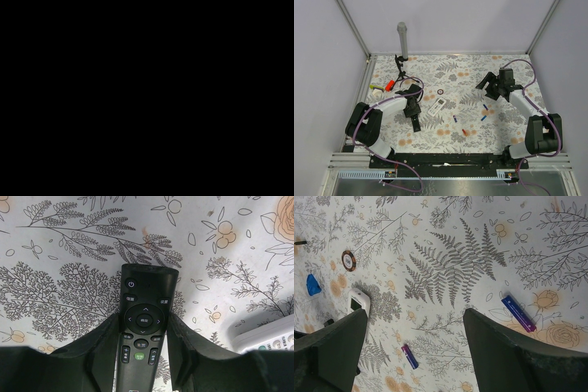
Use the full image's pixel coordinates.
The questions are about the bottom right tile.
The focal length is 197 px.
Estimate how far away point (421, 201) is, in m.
0.240
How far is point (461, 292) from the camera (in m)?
0.245
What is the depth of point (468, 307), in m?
0.245
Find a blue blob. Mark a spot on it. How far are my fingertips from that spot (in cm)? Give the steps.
Where the fingertips would meet: pixel (415, 312), depth ≈ 14.9 cm
Blue blob: pixel (313, 285), depth ≈ 46.8 cm
Forward = object depth - fingertip depth = 46.8 - 14.9 = 31.9 cm
Right of the fingertips ≈ -24.6 cm
Down from the fingertips ≈ -2.3 cm
Distance = √(forward² + right² + down²) = √(31.9² + (-24.6)² + (-2.3)²) = 40.3 cm
